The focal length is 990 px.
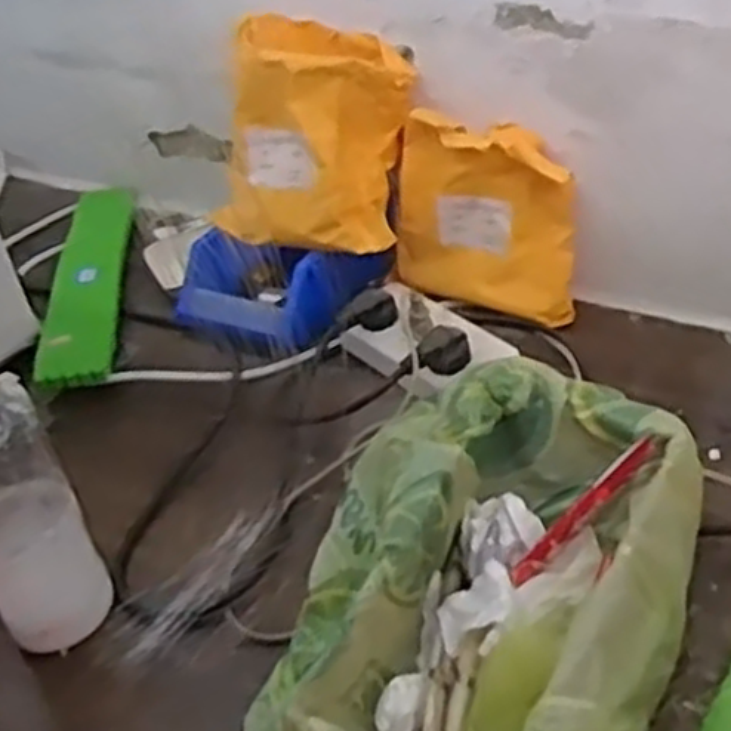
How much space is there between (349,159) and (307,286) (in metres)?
0.113

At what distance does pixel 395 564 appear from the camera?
553 millimetres

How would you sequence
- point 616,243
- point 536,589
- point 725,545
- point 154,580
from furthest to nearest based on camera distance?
point 616,243 > point 154,580 > point 725,545 > point 536,589

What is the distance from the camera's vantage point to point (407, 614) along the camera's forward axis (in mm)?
581

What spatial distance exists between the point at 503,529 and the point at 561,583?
53 millimetres

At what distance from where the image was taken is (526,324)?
2.756 ft

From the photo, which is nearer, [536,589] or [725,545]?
[536,589]

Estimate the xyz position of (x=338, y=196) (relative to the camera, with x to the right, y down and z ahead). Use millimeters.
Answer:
(-21, -143, 825)

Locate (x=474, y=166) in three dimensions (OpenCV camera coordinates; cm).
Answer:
(9.0, -16.3, 79.2)

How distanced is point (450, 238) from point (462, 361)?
12.8cm

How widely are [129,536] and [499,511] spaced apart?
27.9 cm

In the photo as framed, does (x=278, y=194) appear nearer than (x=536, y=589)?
No

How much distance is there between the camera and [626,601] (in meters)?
0.516

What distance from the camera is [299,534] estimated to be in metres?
0.714

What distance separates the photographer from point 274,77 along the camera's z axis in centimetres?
81.1

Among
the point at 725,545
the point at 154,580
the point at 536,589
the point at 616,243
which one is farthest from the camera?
the point at 616,243

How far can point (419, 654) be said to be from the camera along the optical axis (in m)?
0.594

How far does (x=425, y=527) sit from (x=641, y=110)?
1.188 feet

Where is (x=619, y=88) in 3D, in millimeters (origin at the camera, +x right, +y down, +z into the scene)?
(194, -212, 717)

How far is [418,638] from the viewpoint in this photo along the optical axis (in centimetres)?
59.9

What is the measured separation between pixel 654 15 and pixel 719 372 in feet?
0.935

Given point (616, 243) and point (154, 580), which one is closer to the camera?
point (154, 580)

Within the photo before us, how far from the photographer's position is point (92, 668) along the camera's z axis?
67.0cm
